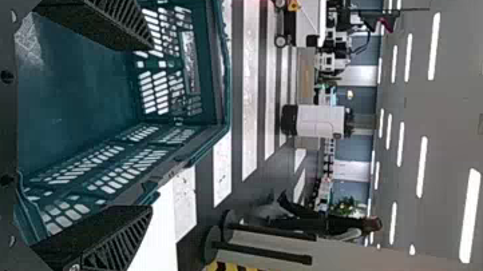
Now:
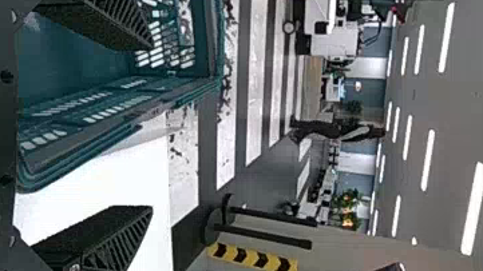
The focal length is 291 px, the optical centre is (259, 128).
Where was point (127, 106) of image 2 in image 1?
[142, 168]
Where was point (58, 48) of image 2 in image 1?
[70, 108]
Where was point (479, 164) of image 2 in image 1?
[472, 171]
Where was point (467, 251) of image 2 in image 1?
[466, 259]
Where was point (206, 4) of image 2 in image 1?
[213, 56]
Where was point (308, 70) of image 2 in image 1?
[300, 81]
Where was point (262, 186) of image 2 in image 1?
[259, 199]
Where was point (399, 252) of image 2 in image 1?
[398, 263]
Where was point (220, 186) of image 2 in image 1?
[217, 202]
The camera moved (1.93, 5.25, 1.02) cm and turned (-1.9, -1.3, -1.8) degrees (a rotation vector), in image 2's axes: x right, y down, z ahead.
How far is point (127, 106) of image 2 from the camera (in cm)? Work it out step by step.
Match in image 1: (142, 168)
Lens distortion: small
With the camera's turn undone = (142, 168) rotated by (1.9, 1.3, 1.8) degrees = (149, 154)
Shift in y = 154 − 106 = 48 px
Pixels from centre = 154 − 128 = 26 px
Depth = (focal length × move down − pixels from centre × move ahead) / shift = (291 × 5.25 − 26 × 1.02) / 48 = (1527.75 − 26.52) / 48 = 1501.23 / 48 = 31.3 cm
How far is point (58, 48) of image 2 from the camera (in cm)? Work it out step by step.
Match in image 1: (70, 108)
Lens distortion: small
With the camera's turn undone = (70, 108) rotated by (1.9, 1.3, 1.8) degrees = (80, 93)
Shift in y = 93 − 48 = 45 px
Pixels from centre = 93 − 128 = -35 px
Depth = (focal length × move down − pixels from centre × move ahead) / shift = (291 × 5.25 − (-35) × 1.02) / 45 = (1527.75 − (-35.7)) / 45 = 1563.45 / 45 = 34.7 cm
